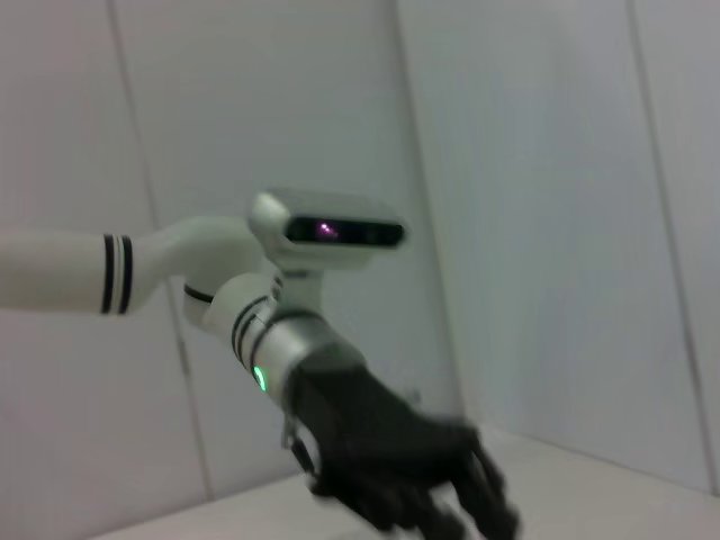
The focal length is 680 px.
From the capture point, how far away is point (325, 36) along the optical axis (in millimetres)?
858

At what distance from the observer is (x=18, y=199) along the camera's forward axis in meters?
0.75

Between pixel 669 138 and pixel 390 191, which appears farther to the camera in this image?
pixel 390 191

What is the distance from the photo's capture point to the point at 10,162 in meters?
0.75

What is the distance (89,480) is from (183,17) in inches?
21.43

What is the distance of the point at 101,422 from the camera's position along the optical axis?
30.96 inches

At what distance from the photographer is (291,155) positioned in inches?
33.47

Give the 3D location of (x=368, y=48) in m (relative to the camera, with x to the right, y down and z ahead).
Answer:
(0.001, -0.286, 0.879)

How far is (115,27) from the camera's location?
31.01 inches

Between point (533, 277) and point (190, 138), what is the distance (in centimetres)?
43.3

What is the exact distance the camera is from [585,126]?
2.258 feet

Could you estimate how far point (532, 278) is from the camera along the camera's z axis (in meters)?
0.77

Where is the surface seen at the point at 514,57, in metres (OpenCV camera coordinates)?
(0.161, -0.234, 0.749)

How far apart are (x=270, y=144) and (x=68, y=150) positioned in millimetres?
228

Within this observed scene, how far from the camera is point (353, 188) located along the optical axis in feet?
2.86

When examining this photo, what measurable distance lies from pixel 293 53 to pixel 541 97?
312mm

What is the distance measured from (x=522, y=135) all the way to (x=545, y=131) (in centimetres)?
3.1

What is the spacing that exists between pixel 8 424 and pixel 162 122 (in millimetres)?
377

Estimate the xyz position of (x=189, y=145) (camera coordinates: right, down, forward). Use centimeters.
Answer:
(-21.2, -15.0, 81.5)

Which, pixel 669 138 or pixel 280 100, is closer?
pixel 669 138
